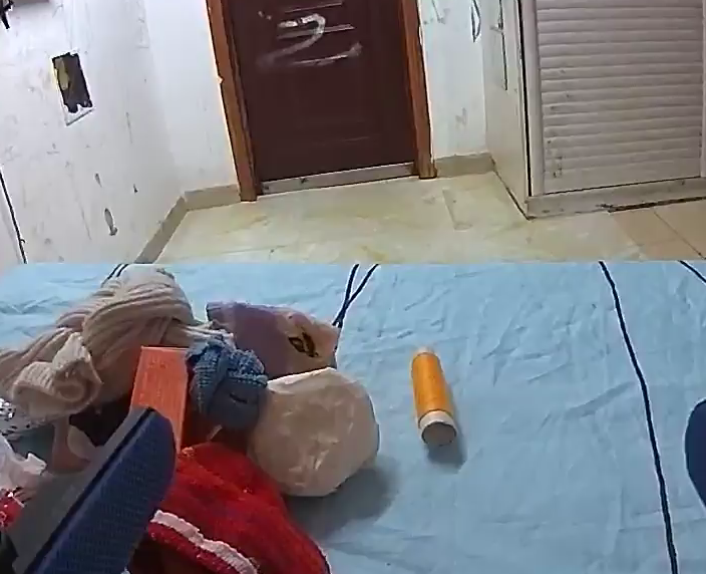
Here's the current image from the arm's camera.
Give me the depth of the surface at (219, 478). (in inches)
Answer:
8.3 in.
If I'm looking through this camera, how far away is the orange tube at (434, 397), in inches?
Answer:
10.8 in.
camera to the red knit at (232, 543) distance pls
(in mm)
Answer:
174 mm.
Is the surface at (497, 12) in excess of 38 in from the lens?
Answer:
Yep.
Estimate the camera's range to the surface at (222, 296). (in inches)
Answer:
16.4 in.
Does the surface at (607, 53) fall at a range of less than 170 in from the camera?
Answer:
Yep.
